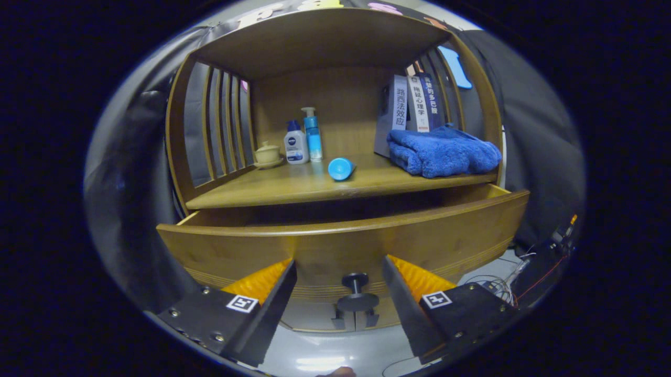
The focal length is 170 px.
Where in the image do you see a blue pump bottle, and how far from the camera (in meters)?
(312, 134), 0.436 meters

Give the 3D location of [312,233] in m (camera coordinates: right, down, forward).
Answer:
(-0.022, 0.035, 0.131)

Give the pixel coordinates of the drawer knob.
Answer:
[357,293]

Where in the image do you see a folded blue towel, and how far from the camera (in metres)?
[443,151], 0.193 metres

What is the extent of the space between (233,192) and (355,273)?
226 millimetres

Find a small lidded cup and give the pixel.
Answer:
[268, 155]

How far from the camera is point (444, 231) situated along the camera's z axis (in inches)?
5.37

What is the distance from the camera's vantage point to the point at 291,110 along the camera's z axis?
0.476 metres

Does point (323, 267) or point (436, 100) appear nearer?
point (323, 267)

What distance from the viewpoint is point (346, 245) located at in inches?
5.31

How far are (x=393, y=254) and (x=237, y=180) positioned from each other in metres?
0.363

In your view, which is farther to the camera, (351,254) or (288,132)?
(288,132)

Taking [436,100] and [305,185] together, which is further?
[436,100]

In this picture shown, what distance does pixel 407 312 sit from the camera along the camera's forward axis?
0.225 ft

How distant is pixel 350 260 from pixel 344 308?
0.166 feet

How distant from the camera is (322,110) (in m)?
0.480

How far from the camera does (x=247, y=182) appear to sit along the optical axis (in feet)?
0.987

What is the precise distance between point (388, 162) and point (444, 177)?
0.520ft

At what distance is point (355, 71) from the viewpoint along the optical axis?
1.403 ft

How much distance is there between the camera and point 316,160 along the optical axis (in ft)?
1.507

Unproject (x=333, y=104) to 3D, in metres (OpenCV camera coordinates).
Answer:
(-0.021, -0.331, 0.473)
